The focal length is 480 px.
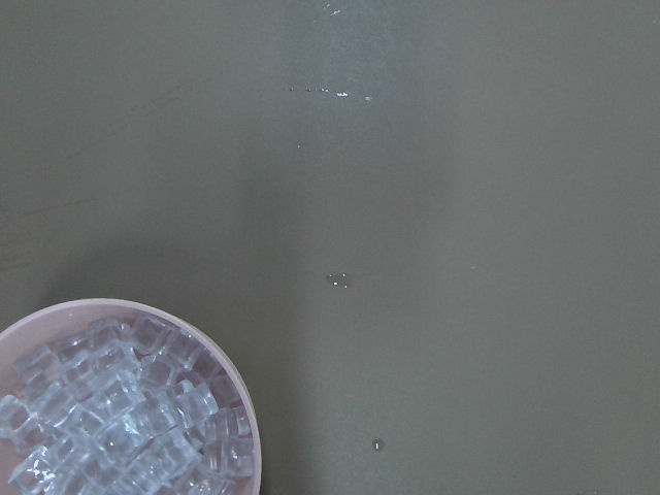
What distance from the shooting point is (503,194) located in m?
0.391

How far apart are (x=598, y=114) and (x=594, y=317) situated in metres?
0.167

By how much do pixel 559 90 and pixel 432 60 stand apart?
108 mm

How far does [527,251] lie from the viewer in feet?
1.271

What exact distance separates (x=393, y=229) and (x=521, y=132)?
0.133 m

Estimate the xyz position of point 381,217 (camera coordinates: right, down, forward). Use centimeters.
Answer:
(4.1, -2.4, 39.2)

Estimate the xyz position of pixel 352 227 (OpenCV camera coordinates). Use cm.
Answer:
(1.7, -1.5, 39.2)

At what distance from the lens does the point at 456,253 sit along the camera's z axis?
15.29 inches

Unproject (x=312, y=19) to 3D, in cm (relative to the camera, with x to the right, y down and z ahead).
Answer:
(-1.6, -19.3, 40.6)

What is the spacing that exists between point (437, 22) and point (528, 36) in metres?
0.077

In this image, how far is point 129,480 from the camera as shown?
1.037ft

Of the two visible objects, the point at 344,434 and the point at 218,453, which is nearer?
the point at 218,453

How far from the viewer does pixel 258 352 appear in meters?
0.384

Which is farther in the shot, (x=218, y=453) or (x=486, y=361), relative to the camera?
(x=486, y=361)

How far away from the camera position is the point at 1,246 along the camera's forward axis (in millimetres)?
395

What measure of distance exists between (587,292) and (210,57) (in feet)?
1.204

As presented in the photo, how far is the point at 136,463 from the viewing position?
31.8cm

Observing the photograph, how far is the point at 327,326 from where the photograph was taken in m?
0.386

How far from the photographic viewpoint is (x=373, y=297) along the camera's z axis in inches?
15.23

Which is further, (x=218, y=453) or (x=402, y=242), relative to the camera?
(x=402, y=242)

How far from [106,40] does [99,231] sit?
0.538 feet
